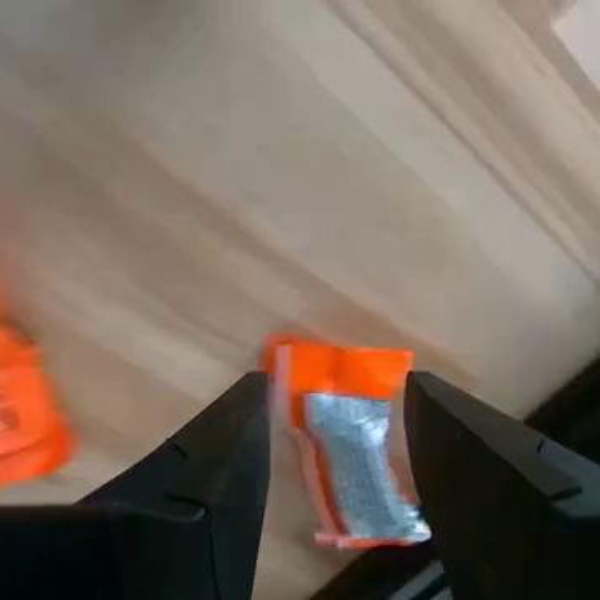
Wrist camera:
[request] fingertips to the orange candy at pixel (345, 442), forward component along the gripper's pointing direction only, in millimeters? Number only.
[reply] 27
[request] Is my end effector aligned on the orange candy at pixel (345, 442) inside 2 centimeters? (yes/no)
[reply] no
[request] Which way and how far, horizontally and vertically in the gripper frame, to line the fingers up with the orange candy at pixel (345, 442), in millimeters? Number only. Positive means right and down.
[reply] (3, 31)
